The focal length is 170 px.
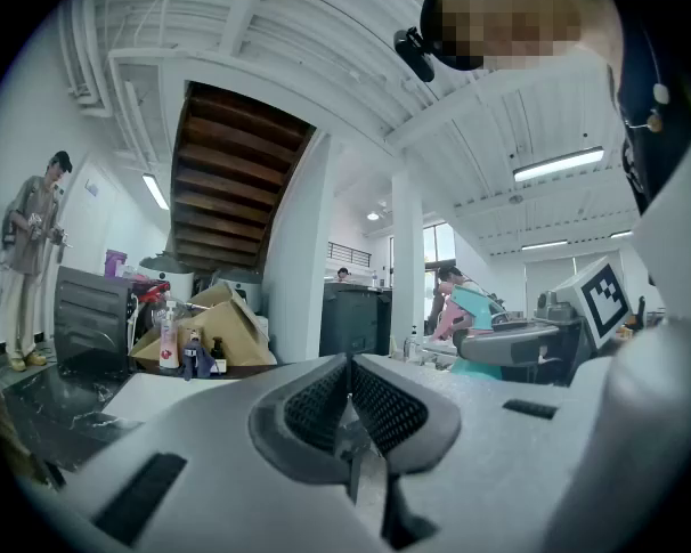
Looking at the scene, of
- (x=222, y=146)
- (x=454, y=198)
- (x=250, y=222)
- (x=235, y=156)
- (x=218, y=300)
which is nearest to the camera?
(x=218, y=300)

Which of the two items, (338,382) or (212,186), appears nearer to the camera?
(338,382)

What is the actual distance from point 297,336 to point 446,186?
275.3 cm

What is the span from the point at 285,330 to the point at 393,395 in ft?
4.84

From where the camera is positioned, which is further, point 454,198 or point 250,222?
point 454,198

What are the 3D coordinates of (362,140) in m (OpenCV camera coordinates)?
(0.155, -1.252, 1.334)

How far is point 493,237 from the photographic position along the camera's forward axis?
355.5 cm

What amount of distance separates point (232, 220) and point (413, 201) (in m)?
2.14

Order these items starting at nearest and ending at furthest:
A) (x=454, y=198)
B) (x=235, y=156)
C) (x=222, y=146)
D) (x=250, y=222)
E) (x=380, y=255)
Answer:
(x=222, y=146) → (x=235, y=156) → (x=250, y=222) → (x=454, y=198) → (x=380, y=255)

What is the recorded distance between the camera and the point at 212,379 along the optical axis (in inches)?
18.66

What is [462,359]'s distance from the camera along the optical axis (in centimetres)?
15.1

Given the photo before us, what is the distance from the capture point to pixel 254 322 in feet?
2.17

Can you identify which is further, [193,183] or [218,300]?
[193,183]

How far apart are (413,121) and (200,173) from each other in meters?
2.20

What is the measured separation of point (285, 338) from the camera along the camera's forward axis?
136.2cm

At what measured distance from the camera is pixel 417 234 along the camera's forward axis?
155.2 cm

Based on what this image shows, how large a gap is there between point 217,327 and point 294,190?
181.0cm

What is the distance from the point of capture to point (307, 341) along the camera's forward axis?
3.425 feet

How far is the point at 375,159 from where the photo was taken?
155.1 cm

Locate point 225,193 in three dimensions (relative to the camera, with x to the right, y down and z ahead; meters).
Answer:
(-1.325, -0.916, 1.551)

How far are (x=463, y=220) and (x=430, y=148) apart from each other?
1.89m

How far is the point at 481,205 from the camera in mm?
2315

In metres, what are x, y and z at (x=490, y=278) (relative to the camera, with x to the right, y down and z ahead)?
(4.366, 0.087, 4.287)
